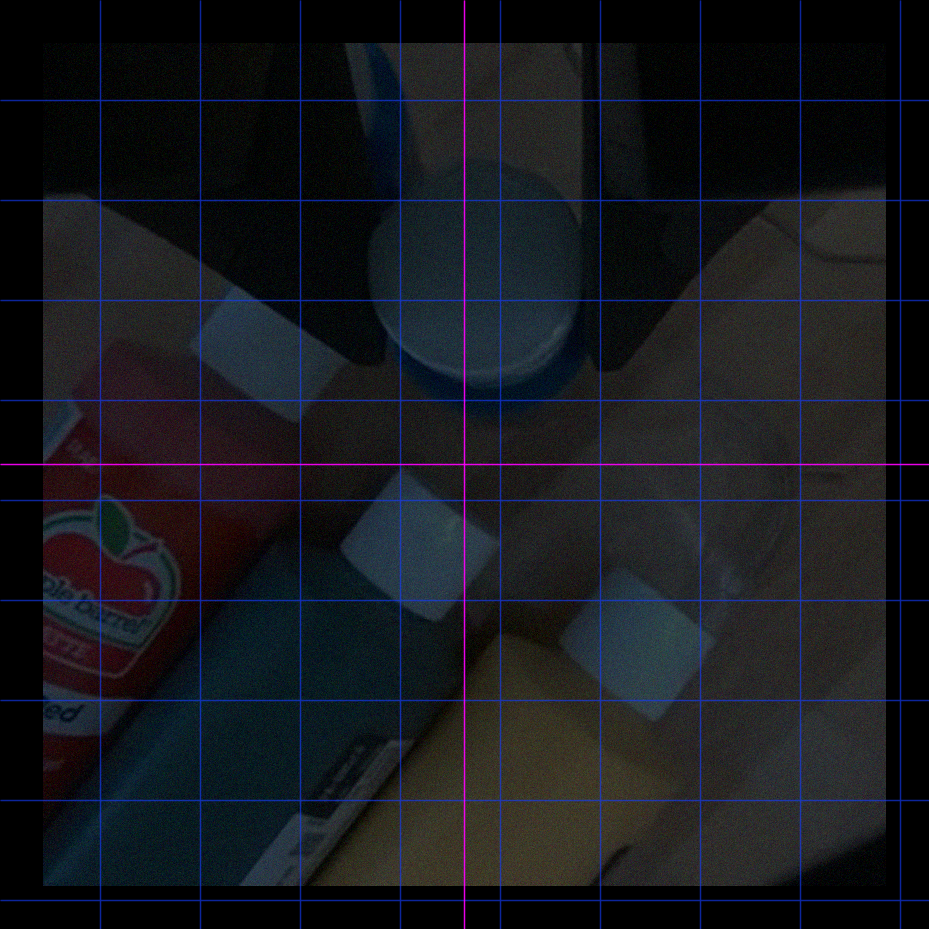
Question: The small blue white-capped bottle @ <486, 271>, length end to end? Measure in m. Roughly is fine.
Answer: 0.04

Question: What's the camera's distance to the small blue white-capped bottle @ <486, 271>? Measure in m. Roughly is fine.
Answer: 0.09

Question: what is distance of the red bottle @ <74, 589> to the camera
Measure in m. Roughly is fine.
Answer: 0.14

